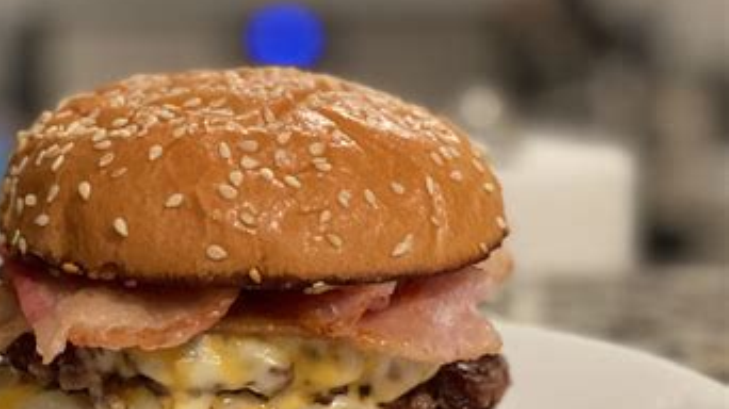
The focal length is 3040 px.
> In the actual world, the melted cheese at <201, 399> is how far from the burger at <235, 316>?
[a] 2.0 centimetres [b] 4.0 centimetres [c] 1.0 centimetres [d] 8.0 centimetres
[a] 2.0 centimetres
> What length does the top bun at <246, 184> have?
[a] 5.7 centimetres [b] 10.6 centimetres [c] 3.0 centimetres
[b] 10.6 centimetres
